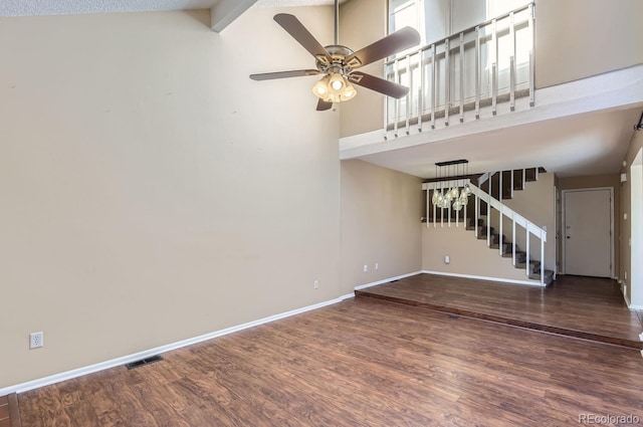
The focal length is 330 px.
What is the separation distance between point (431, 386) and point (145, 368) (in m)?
2.56

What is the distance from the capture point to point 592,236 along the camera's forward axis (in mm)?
7270

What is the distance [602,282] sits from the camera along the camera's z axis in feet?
21.5

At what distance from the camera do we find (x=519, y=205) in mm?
7027

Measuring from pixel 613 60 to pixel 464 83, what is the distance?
4.84 feet

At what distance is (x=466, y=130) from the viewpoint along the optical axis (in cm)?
397

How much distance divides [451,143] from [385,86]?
196 cm

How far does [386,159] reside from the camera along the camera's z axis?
18.4 ft

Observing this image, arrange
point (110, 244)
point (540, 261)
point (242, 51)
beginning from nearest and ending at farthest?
1. point (110, 244)
2. point (242, 51)
3. point (540, 261)

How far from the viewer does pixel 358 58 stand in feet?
8.34

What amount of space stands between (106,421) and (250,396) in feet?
3.16

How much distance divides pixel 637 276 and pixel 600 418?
10.9 feet

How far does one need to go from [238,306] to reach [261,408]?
5.94 ft

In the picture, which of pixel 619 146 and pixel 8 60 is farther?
pixel 619 146

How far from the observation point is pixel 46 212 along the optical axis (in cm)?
274

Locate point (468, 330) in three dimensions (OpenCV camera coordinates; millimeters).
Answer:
(1808, 1431, 3996)

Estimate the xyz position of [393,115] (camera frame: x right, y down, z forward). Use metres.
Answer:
(1.06, -1.45, 4.78)

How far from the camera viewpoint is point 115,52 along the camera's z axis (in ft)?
10.2

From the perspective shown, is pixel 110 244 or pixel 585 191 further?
pixel 585 191

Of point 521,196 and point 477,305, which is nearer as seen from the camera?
point 477,305

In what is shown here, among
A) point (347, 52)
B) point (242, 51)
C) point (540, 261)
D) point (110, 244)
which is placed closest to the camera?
point (347, 52)

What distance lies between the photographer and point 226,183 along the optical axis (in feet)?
13.0

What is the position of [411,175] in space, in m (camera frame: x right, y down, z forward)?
(2.02, -0.86, 7.32)
